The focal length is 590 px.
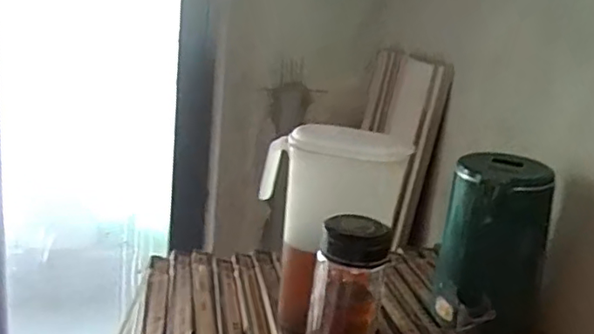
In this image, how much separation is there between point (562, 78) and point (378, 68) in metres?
0.64

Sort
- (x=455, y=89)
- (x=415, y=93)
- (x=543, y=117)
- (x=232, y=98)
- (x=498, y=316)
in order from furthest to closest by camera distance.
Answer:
(x=232, y=98)
(x=415, y=93)
(x=455, y=89)
(x=543, y=117)
(x=498, y=316)

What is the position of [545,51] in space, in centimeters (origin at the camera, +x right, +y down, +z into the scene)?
(35.1, -16.3, 83.1)

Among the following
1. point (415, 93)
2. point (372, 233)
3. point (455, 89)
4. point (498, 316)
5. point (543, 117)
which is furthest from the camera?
point (415, 93)

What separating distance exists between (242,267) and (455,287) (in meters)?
0.35

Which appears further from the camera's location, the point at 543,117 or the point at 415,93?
the point at 415,93

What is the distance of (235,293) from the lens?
880 millimetres

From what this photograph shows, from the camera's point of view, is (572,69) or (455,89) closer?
(572,69)

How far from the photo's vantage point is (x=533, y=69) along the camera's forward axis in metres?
0.86

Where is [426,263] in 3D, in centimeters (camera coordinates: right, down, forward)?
(21.5, 16.1, 98.0)

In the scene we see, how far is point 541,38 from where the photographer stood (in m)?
0.83

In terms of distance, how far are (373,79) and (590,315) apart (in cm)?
82.0

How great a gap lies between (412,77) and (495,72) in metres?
0.33

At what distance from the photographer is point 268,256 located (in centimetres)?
98.4

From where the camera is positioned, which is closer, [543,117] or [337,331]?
[337,331]

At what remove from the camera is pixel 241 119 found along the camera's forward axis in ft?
5.42

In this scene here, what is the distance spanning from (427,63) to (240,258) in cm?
57.4

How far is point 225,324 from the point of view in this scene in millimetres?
787

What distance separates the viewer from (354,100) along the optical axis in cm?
151.0

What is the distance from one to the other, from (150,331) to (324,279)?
0.28m

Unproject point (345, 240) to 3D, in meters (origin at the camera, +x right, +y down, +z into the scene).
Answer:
(0.046, 0.069, 0.555)

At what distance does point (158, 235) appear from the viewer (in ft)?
7.54

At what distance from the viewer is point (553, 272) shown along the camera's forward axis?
0.86 m
